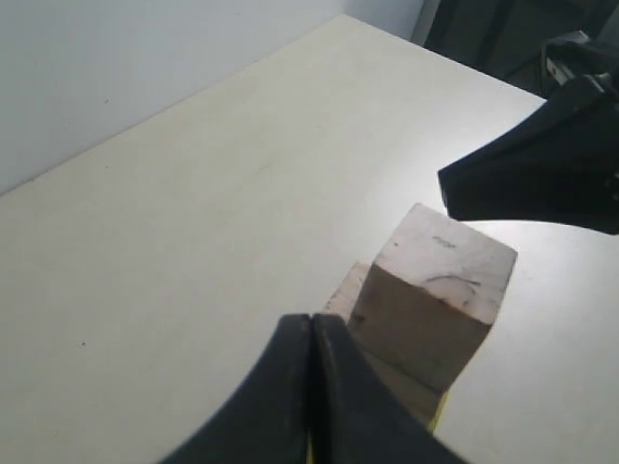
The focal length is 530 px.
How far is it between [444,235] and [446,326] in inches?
1.28

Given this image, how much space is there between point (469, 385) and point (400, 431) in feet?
1.236

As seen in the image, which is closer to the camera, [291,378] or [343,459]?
[343,459]

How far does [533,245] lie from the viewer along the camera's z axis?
0.566m

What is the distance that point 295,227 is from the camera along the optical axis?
0.511 m

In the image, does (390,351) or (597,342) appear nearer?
(390,351)

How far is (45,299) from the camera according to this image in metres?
0.403

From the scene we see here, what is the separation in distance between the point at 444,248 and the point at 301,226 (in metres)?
0.338

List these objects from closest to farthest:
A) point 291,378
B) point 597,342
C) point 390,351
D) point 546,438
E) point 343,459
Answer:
point 343,459, point 291,378, point 390,351, point 546,438, point 597,342

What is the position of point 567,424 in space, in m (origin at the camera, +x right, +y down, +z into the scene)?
(0.195, 0.146, 0.416)

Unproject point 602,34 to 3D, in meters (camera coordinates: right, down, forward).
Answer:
(1.079, -0.731, 1.968)

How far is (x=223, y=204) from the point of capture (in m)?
0.513

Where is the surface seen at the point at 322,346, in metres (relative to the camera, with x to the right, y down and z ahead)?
(0.002, 0.021, 0.100)

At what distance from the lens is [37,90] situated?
446mm

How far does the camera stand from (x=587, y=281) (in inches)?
21.25

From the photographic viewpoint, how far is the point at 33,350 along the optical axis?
37.2 cm

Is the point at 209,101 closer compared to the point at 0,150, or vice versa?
the point at 0,150

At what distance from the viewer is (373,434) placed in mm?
73

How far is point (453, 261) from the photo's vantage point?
0.176 m

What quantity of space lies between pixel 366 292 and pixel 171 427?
232mm

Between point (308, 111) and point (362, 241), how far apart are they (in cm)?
23.0

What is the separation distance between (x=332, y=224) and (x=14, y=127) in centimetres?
28.9

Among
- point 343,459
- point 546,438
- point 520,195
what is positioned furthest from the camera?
point 546,438
